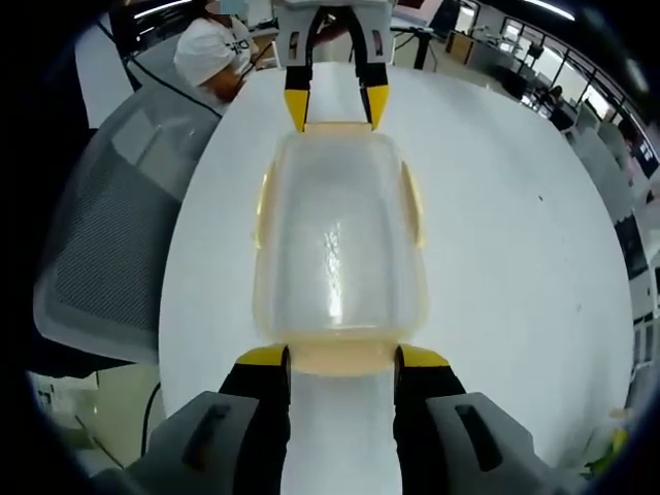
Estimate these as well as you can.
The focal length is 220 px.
**Question:** Of the container located at (337, 242) and the surface at (351, 72), which sits deeper in the scene?
**Answer:** the surface at (351, 72)

**Question:** For my depth test, please say which of the surface at (253, 357) and the surface at (297, 429) is the farther object.
**Answer:** the surface at (297, 429)

**Question:** Are the camera and the surface at (345, 423) separated by more than 9.4 centimeters? Return a boolean.
**Answer:** true

